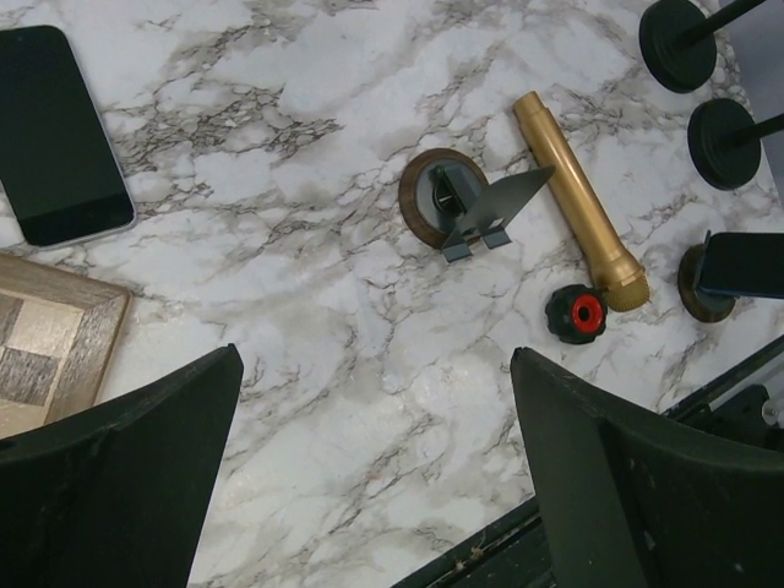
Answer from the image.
The vertical direction in the picture that takes the chessboard @ (61, 317) to the phone @ (61, 177) is up.
To line the phone @ (61, 177) up with the gripper, the robot's other arm would have to move it in this image to the right.
To line up with the chessboard @ (61, 317), the gripper should sidestep left.
